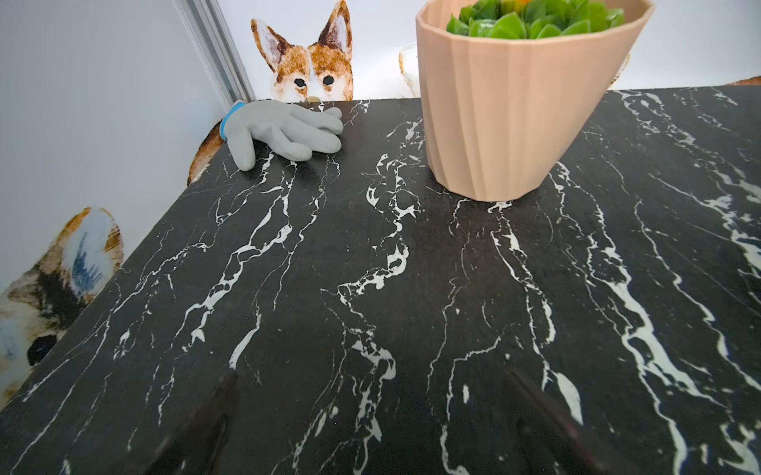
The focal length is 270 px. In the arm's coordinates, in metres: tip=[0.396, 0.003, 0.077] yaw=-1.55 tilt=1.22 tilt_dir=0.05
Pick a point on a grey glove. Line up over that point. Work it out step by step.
Grey glove: pixel (297, 131)
Going straight down, the gripper lands at: (383, 420)
Gap right in the image ≈ -0.087 m
Gap up in the image ≈ 0.256 m
Image right, in the arm's axes = (cos(yaw), sin(yaw)) = (cos(-1.55), sin(-1.55)) = (0.021, -1.000)
Image up, in the arm's axes = (-sin(yaw), cos(yaw)) = (1.000, 0.021)
Move = gap right · image right + gap up · image up = -0.087 · (0.021, -1.000) + 0.256 · (1.000, 0.021) = (0.254, 0.092) m
Target = tip + move = (0.396, 0.003) + (0.254, 0.092) = (0.650, 0.095) m
Length of the move = √(0.254² + 0.092²) = 0.270 m
Lined up before the move (within 0.02 m)? 0.270 ≥ 0.02, so no
